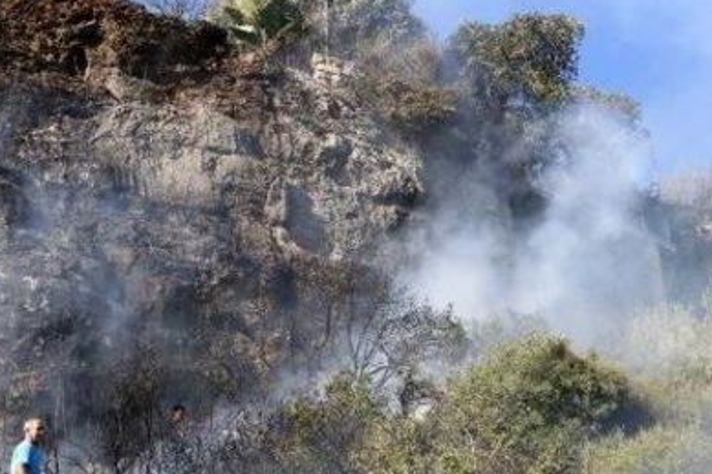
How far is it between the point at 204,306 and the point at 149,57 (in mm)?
4935

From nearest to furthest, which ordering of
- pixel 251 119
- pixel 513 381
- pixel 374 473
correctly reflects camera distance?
pixel 374 473, pixel 513 381, pixel 251 119

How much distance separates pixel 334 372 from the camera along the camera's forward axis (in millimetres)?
19408

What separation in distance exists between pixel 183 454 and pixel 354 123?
32.2ft

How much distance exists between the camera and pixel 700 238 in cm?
2754

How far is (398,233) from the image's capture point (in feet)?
74.9

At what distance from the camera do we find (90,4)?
74.2 ft

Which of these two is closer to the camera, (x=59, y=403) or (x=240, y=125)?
(x=59, y=403)

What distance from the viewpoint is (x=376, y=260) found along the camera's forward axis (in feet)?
72.6

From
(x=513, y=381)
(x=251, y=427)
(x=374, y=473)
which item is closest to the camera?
(x=374, y=473)

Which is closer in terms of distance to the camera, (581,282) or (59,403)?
(59,403)

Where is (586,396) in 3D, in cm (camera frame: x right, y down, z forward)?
(311, 215, 1988)

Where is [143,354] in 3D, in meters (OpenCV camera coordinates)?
(-2.63, 1.45, 18.23)

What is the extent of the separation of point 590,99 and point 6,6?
11230mm

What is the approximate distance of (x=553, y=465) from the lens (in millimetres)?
14231

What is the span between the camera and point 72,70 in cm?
2217

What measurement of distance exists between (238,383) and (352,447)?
4.69 metres

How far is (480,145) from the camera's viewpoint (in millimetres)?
25781

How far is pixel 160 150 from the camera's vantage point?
21184 millimetres

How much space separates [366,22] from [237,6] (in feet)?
11.0

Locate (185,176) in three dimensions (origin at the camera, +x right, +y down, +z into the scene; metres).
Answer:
(-2.44, -0.87, 21.12)

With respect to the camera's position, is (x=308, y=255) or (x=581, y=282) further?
(x=581, y=282)

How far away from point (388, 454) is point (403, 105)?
1285 cm
